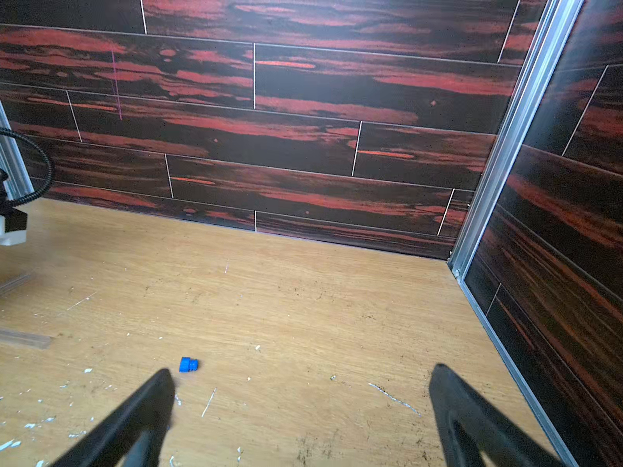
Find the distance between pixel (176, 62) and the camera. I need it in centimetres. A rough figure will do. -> The depth is 52 cm.
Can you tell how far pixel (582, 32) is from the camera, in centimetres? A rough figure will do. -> It's about 41 cm away.
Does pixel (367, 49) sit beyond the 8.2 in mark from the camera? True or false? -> true
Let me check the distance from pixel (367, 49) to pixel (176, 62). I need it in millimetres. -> Roughly 386 mm.
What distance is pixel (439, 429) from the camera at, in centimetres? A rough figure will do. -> 9 cm.
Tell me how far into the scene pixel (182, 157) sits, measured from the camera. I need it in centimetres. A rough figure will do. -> 62 cm from the camera.
